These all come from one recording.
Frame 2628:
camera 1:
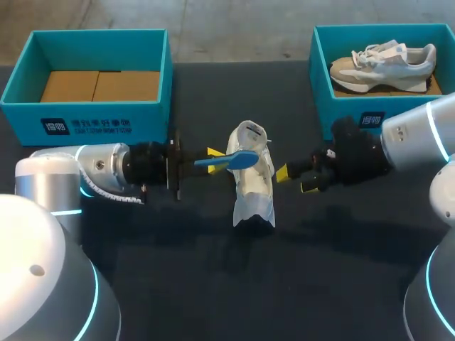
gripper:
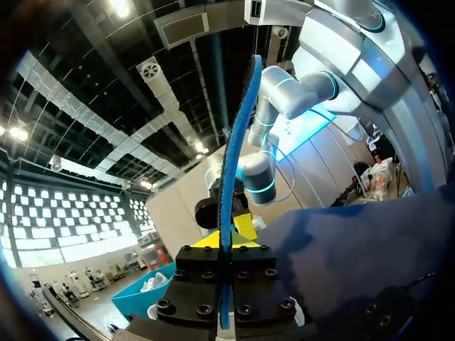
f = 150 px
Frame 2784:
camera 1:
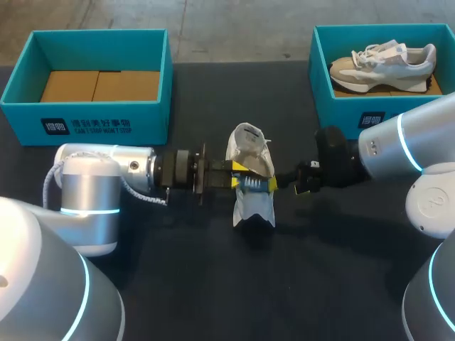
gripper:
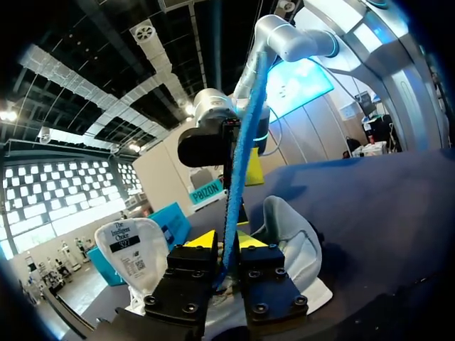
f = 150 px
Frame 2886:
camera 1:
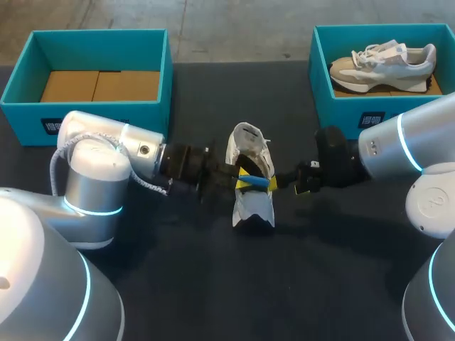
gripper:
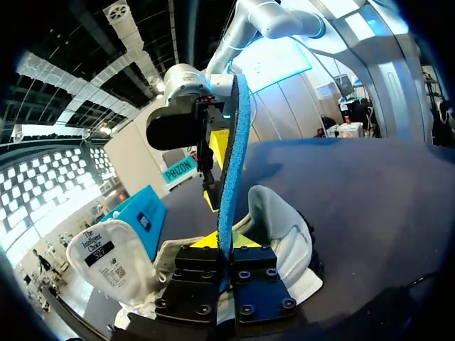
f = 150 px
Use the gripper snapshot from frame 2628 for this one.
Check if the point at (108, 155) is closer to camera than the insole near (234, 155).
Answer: no
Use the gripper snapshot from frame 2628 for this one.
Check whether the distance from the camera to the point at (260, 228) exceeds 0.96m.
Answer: yes
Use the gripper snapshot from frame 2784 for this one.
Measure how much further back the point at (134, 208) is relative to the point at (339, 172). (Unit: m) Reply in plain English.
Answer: Along the viewing axis, the point at (134, 208) lies beyond the point at (339, 172) by 3.15m.
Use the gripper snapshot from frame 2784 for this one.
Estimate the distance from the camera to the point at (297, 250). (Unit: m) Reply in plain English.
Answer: The distance between the lens and the point at (297, 250) is 0.10m.
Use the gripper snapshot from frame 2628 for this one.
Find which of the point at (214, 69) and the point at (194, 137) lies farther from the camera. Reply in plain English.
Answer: In terms of distance to the camera, between the point at (214, 69) and the point at (194, 137) the larger belongs to the point at (194, 137).
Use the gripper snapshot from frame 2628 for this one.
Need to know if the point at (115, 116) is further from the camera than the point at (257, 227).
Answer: yes
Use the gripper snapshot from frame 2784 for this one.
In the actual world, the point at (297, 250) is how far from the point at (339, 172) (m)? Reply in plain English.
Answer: A straight line from the point at (297, 250) to the point at (339, 172) would be 0.39m long.
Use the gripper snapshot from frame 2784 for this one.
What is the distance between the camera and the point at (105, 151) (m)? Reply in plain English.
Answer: The z-distance from the camera to the point at (105, 151) is 6.17m.
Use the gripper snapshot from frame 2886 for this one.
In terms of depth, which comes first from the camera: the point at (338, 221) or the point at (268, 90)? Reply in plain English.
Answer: Comparing how far the point at (338, 221) and the point at (268, 90) are from the camera, the nearer is the point at (338, 221).
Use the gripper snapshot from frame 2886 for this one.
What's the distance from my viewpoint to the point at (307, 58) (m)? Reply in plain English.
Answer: Along the camera's viewing axis, the point at (307, 58) is 1.23m out.
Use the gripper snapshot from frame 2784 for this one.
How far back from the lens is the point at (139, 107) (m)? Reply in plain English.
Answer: The distance from the camera to the point at (139, 107) comes out to 5.26m.
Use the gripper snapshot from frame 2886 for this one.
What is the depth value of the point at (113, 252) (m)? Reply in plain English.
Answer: The point at (113, 252) is at a depth of 0.10m.
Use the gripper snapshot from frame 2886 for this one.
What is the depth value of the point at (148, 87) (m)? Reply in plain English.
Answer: The distance from the camera to the point at (148, 87) comes out to 5.18m.
